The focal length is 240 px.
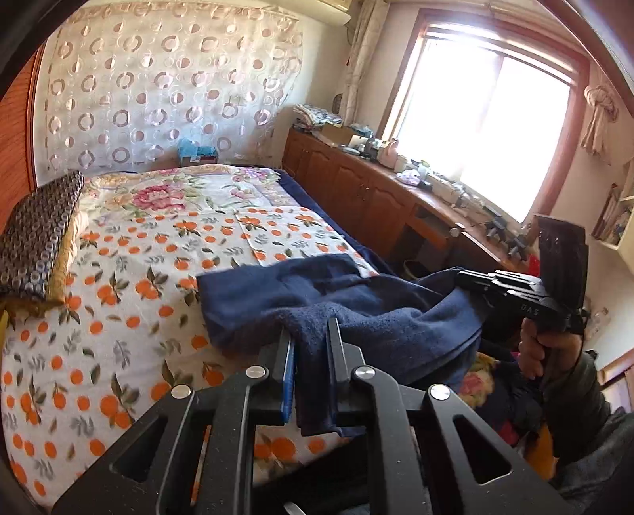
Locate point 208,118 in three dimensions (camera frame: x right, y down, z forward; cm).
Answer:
(-84.0, -121.4, 160.8)

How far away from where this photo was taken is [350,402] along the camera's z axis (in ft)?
0.22

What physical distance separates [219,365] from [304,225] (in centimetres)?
37.5

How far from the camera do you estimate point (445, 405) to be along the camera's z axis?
0.06 meters

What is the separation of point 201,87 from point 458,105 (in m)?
1.97

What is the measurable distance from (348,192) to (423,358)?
1.65 meters

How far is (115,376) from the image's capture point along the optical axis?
18.3 centimetres

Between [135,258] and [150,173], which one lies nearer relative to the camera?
[135,258]

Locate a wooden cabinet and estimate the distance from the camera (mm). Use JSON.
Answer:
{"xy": [357, 190], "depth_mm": 1610}

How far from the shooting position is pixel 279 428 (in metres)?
0.21

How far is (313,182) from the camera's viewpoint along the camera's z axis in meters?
1.94

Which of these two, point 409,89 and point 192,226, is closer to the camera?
point 192,226

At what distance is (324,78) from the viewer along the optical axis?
6.072 feet

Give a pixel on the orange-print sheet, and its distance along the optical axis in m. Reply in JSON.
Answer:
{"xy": [131, 277], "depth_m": 0.292}

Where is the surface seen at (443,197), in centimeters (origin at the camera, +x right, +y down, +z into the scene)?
(91.0, -47.7, 147.1)

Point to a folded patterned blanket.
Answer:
[36,234]

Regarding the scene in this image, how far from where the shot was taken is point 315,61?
1673 millimetres

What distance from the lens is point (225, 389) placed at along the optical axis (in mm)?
67

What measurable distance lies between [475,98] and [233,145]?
2005 mm

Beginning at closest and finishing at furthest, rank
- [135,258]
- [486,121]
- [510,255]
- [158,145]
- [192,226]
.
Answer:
[135,258] → [192,226] → [510,255] → [486,121] → [158,145]

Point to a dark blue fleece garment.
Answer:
(317, 301)
